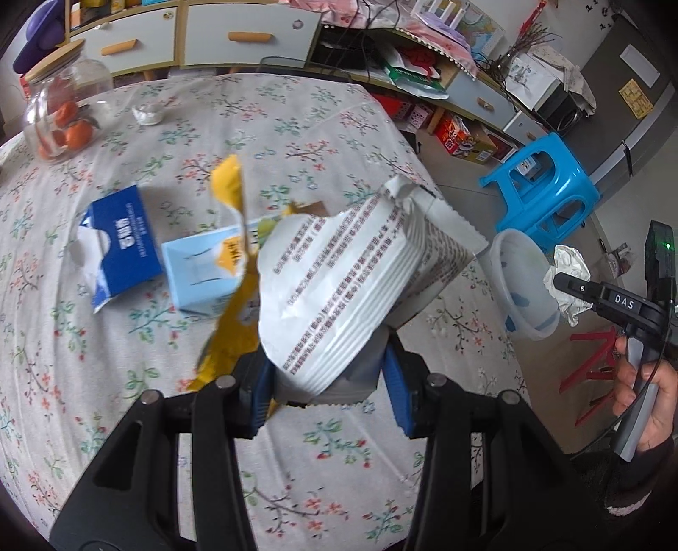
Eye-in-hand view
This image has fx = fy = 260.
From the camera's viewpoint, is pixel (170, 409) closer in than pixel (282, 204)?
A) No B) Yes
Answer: B) Yes
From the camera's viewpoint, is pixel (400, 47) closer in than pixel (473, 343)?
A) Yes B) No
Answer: B) No
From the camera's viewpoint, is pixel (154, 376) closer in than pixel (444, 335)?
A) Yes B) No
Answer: A) Yes
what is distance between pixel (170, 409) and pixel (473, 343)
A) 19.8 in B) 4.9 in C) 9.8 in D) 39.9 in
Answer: C) 9.8 in
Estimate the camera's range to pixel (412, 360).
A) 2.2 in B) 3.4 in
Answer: B) 3.4 in
